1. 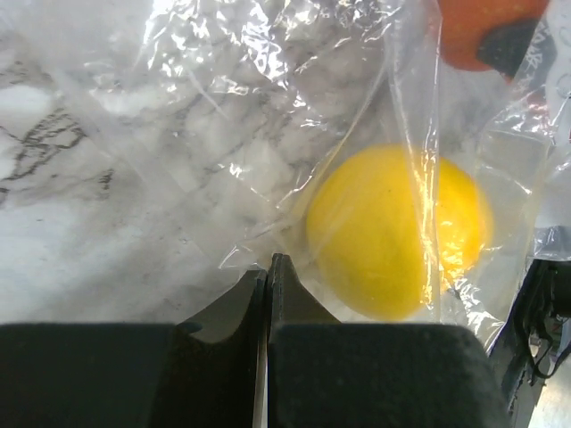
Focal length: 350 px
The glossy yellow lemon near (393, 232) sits 0.129m from the camera.
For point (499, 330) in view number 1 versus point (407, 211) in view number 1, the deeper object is point (499, 330) in view number 1.
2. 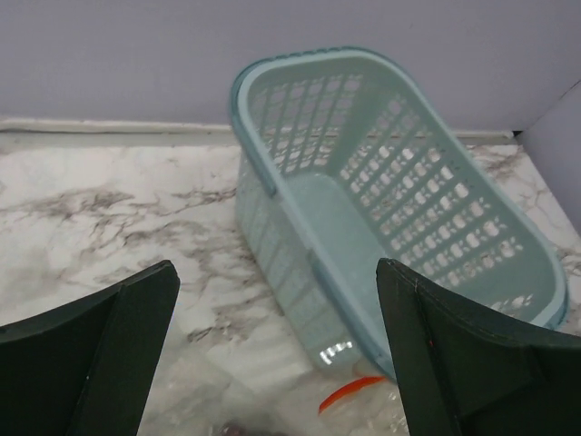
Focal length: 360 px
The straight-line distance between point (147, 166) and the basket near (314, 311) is 0.268m.
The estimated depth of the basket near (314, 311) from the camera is 0.296m.
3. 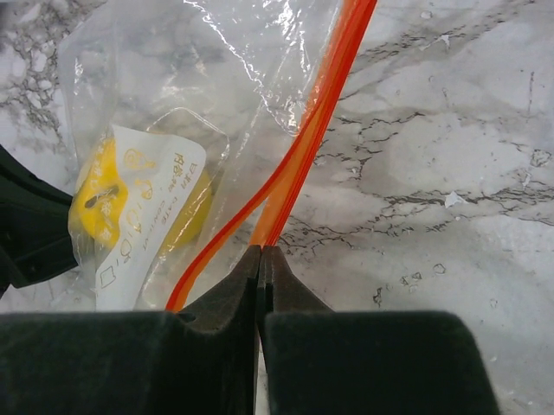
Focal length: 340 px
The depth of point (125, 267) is 0.190m.
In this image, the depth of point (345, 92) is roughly 0.213m.
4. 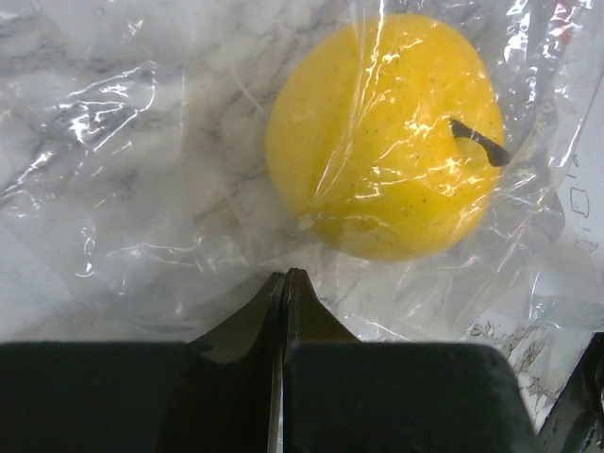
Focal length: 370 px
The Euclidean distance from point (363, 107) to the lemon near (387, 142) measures 0.013m.
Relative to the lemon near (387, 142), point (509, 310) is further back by 0.146m.
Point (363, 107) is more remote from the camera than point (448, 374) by 0.082m.
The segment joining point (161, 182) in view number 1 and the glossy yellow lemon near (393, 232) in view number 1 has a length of 0.092m.
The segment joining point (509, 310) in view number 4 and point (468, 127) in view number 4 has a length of 0.190m.
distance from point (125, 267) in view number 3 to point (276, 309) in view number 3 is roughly 0.140m
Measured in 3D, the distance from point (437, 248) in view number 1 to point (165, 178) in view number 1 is 0.109m.
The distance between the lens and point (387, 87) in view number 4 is 0.112m.
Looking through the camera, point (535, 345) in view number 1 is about 0.374m away.
